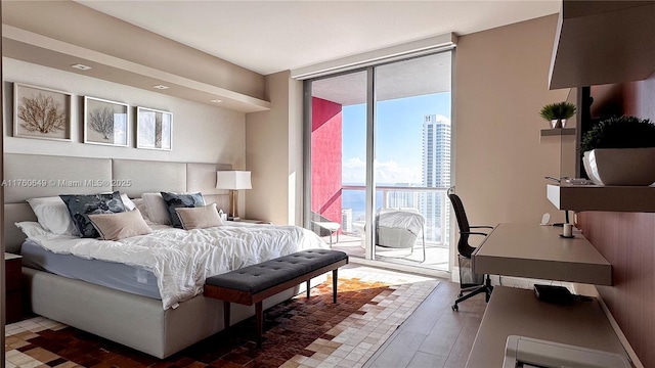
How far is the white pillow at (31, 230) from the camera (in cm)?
320.9
